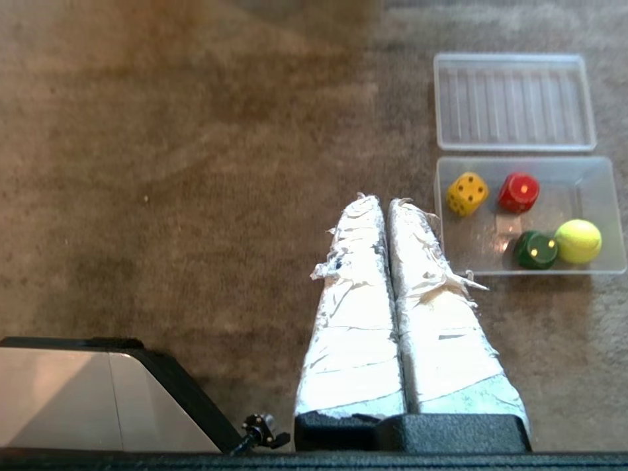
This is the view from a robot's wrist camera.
Q: Estimate the distance between the camera and the red die near (517, 192). No need to be exact.
A: 0.64m.
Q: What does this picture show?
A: A gripper with two fingers wrapped in worn white tape is over a brown surface, beside a clear plastic container holding three dice and a yellow-green ball.
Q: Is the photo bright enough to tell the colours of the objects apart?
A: Yes, it is
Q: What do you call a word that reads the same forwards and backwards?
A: A palindrome
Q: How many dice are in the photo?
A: Three
